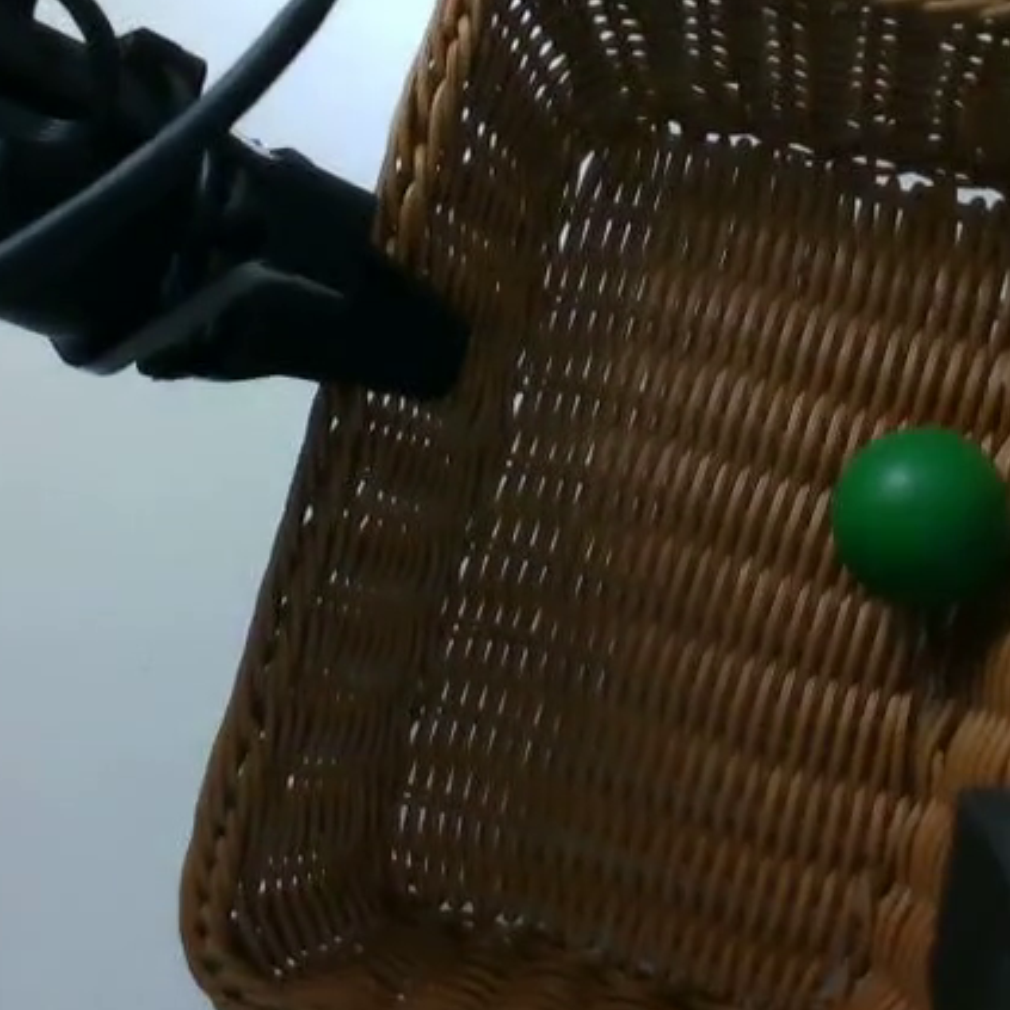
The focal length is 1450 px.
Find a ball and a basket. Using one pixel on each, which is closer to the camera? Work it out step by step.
Ball: at (922, 516), depth ~ 36.9 cm
Basket: at (693, 598), depth ~ 42.4 cm
Depths: 36.9 < 42.4
Closer: ball
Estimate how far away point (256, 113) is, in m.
0.552
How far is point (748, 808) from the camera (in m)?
0.409
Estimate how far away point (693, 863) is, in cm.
41.1
